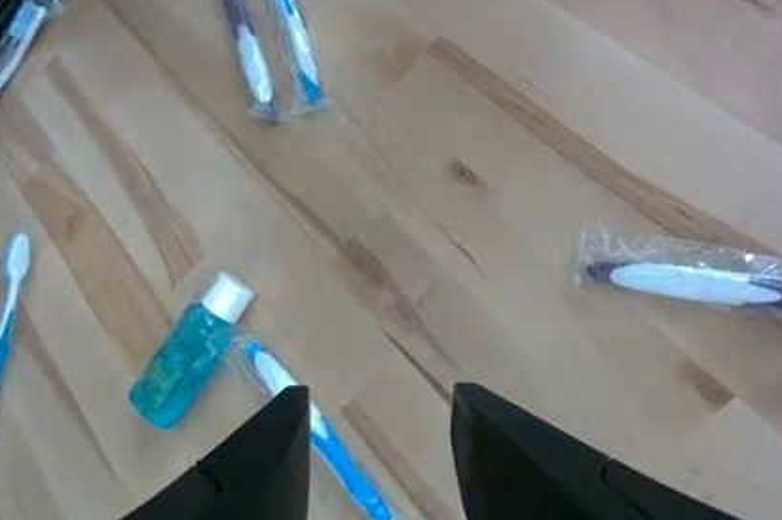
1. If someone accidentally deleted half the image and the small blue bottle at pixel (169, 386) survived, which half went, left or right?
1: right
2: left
1: right
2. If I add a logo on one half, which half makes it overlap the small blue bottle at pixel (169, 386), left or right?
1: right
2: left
2: left
